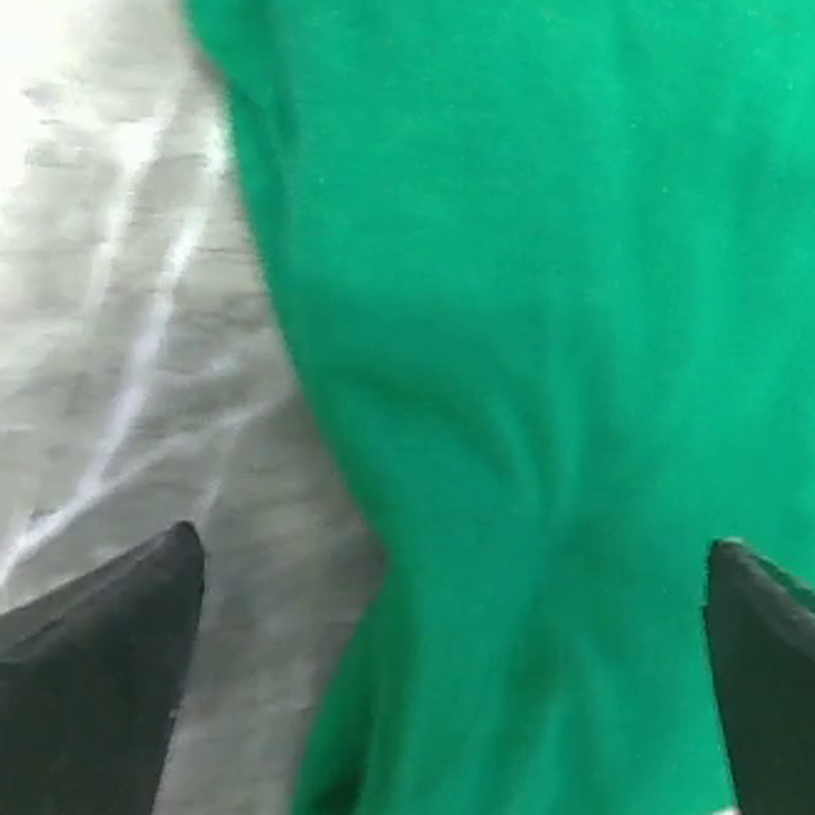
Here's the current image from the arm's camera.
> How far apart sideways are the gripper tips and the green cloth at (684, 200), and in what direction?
4.2 cm right
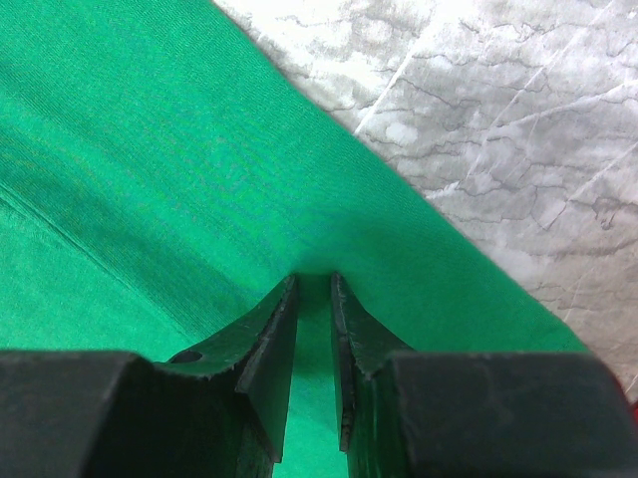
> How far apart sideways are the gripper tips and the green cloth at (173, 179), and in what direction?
4.8 cm left
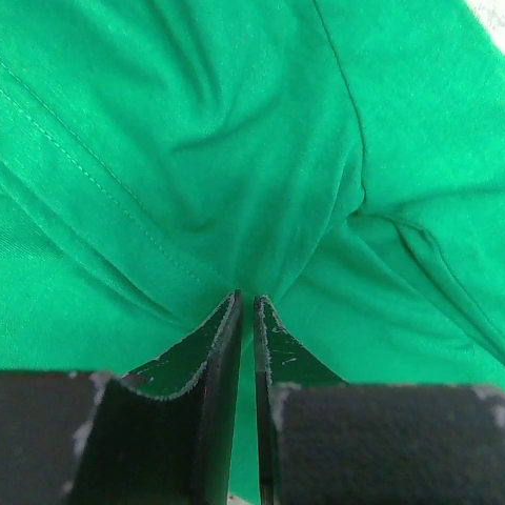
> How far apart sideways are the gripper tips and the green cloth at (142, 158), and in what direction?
3.5 cm left
